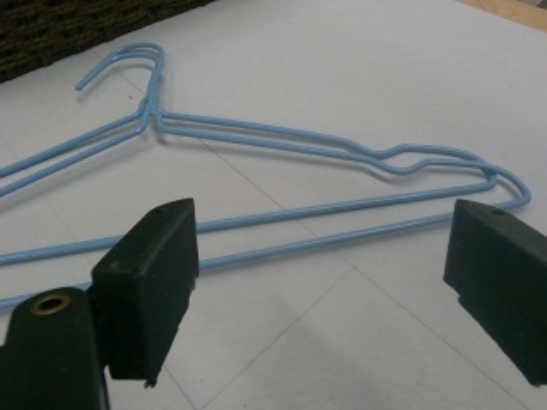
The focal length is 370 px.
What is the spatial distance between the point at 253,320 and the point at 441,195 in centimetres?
12.4

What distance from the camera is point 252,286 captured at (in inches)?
6.94

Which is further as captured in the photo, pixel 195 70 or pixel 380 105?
pixel 195 70

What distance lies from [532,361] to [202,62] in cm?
28.8

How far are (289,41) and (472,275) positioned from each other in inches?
10.83

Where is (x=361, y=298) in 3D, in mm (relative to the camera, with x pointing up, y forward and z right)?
(-43, 170, 41)

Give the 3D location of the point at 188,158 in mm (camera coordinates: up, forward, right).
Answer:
(29, 231, -52)

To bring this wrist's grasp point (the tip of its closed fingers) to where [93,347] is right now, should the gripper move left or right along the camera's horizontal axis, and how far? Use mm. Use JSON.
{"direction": "left", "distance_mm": 40}

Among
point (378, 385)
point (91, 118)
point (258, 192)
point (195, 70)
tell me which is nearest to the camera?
point (378, 385)

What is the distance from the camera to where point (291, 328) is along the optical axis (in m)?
0.163

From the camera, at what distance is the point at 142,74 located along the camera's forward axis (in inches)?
11.38

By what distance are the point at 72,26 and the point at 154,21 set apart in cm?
7.0

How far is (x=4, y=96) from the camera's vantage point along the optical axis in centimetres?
27.5

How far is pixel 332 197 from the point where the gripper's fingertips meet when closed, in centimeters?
9.9

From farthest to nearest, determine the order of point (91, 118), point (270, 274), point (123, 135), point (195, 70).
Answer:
point (195, 70), point (91, 118), point (123, 135), point (270, 274)

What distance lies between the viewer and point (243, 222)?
0.198 metres

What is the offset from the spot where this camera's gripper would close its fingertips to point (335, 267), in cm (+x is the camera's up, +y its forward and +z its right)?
(-2.4, 6.9, 1.7)

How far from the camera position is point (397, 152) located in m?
0.227

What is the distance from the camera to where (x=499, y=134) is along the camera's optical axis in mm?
236

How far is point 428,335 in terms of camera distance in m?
0.158

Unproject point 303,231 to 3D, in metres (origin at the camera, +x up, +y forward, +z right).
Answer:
(-0.014, 0.195, 0.016)

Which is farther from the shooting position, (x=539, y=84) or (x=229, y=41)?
(x=229, y=41)

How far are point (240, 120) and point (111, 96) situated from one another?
0.099 metres

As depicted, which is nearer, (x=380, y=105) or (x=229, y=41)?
(x=380, y=105)

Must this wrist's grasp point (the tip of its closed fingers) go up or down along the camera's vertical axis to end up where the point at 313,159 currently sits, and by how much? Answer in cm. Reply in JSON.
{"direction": "up", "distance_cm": 3.4}

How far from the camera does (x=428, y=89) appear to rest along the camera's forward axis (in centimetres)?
26.7

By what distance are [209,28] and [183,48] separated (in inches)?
1.51
